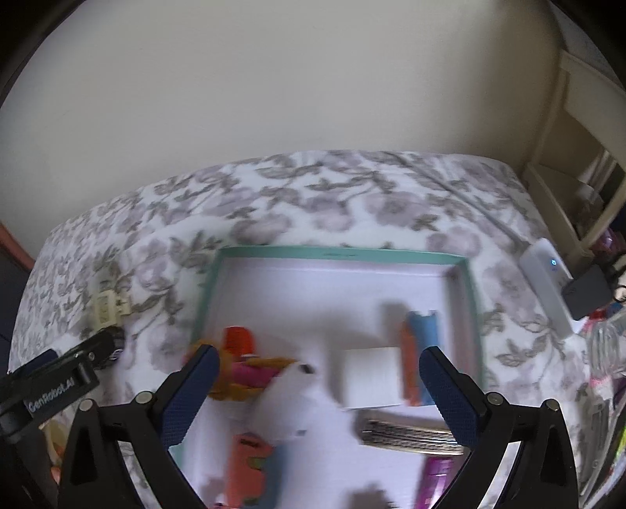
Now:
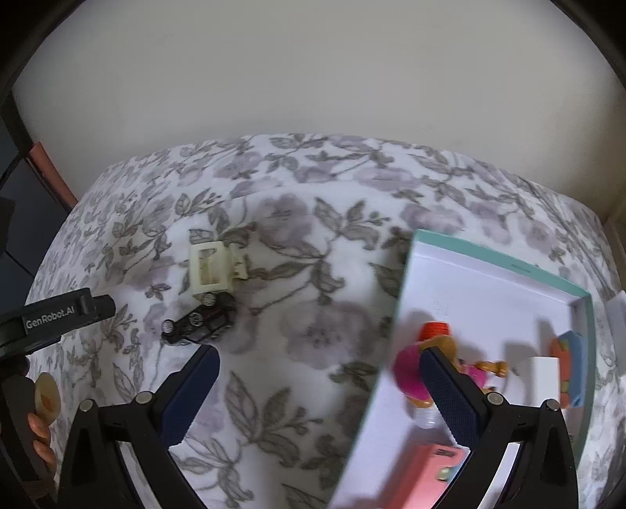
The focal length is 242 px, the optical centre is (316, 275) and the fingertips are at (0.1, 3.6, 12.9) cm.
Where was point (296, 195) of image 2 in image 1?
[159, 239]
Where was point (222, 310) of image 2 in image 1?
[107, 340]
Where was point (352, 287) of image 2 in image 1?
[188, 307]
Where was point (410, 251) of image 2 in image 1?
[218, 269]
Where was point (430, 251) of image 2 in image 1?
[243, 263]
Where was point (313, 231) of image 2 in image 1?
[167, 267]
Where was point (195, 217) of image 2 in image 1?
[103, 271]
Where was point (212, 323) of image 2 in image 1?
[101, 350]
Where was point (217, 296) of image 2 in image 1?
[104, 330]
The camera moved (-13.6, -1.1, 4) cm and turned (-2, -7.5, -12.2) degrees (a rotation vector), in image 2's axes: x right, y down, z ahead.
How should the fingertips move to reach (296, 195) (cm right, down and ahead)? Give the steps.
In image 1: (159, 239)
Lens distortion: too large to triangulate
Estimated depth ≈ 25.1 cm
Right of the camera ≈ -2.2 cm
Down from the camera ≈ -8.7 cm
Offset = (right, down, depth) − fingertips = (-2.2, -8.7, 25.1) − (0.1, 3.6, 12.9) = (-2.3, -12.3, 12.2) cm
Between the fingers? no
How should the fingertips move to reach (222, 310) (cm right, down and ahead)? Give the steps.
In image 1: (107, 340)
Lens distortion: too large to triangulate
Estimated depth ≈ 17.6 cm
Right of the camera ≈ -7.3 cm
Down from the camera ≈ 2.7 cm
Offset = (right, down, depth) − fingertips = (-7.3, 2.7, 17.6) − (0.1, 3.6, 12.9) = (-7.4, -0.9, 4.7) cm
Between the fingers? no
